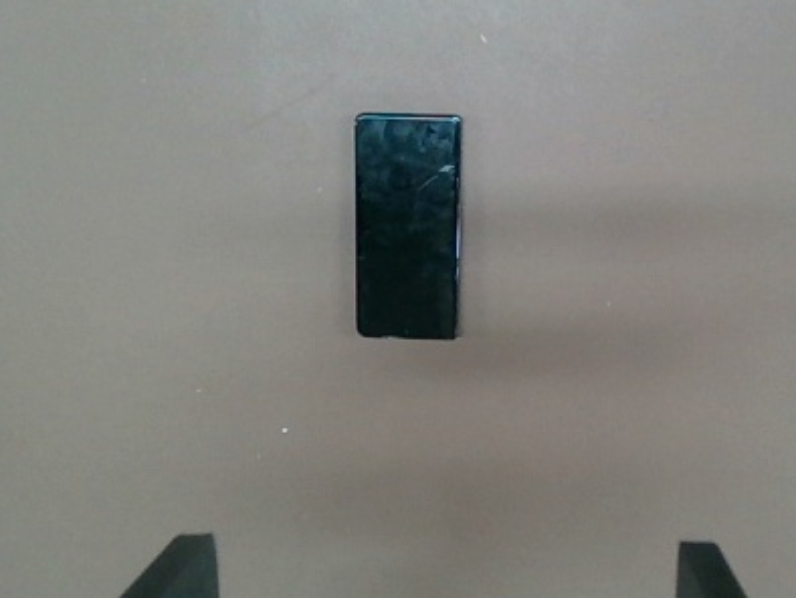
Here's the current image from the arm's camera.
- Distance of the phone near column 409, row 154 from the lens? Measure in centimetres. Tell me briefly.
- Approximately 52.8 cm.
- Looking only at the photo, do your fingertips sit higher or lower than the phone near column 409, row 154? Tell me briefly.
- In the photo, the fingertips appear lower than the phone near column 409, row 154.
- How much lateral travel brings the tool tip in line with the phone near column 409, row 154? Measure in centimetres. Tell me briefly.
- Roughly 5.1 cm left for the phone near column 409, row 154.
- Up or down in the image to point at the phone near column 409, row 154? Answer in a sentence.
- Move up in the image.
